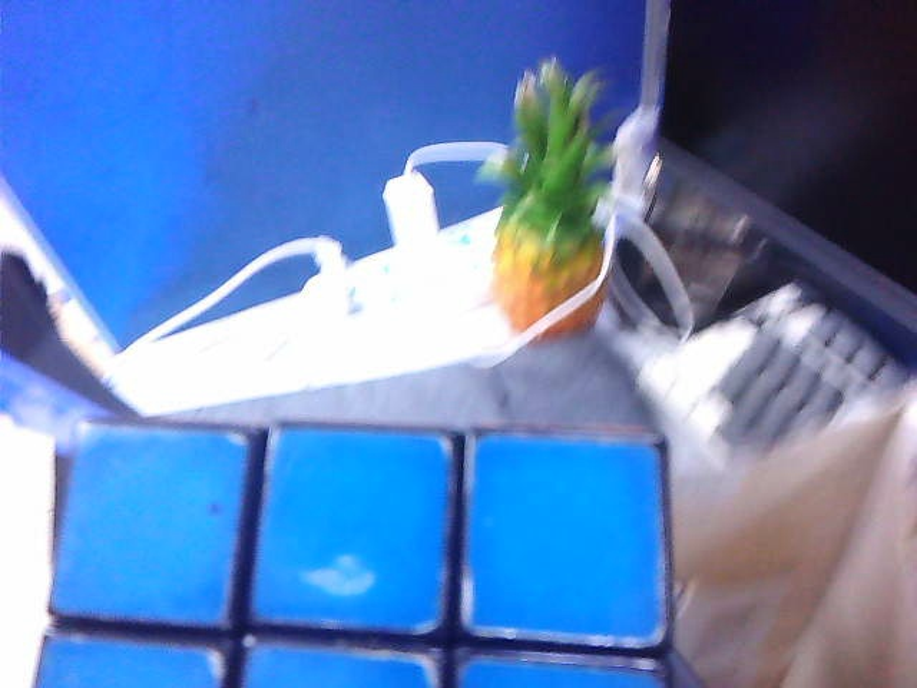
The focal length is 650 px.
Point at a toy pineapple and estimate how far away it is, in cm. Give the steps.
Location: (549, 251)
Opposite edges: (534, 320), (559, 65)
Span in the image = √((559 − 534)² + (320 − 65)²) = 256 px
Actual span ≈ 19.2 cm
Distance from the camera = focal length × actual span / span in the image = 650 × 19.2 / 256 = 48.8 cm
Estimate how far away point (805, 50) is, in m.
0.31
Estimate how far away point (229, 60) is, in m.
0.50
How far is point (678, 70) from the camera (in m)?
0.40
